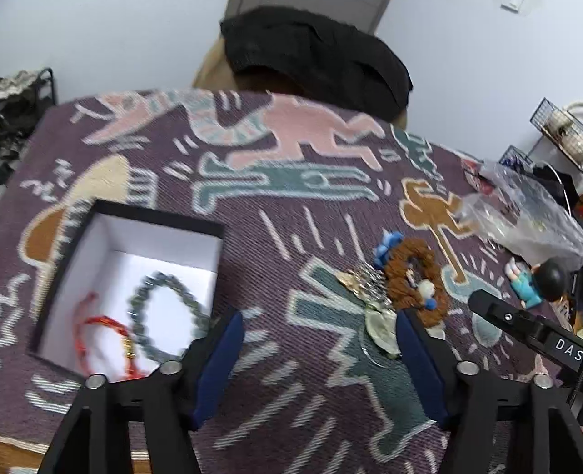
[request] Which is nearest the camera out of pixel (351, 134) and pixel (351, 291)?
[reply] Looks like pixel (351, 291).
[request] How far away from the viewer does pixel (234, 439) sit in millimeters?
[reply] Looks like 141 mm.
[request] What distance is pixel (460, 46) from the camera at in millimeters?
[reply] It's about 810 mm away.
[request] Depth-wise, pixel (477, 177) or pixel (211, 229): which comes first?
[reply] Going with pixel (211, 229).
[request] camera to pixel (290, 162) distance pls
Measure in millimeters.
[reply] Somewhere near 341 mm.
[request] How far is it from pixel (234, 439) over to pixel (211, 229) in millimeters?
[reply] I'd say 138 mm.
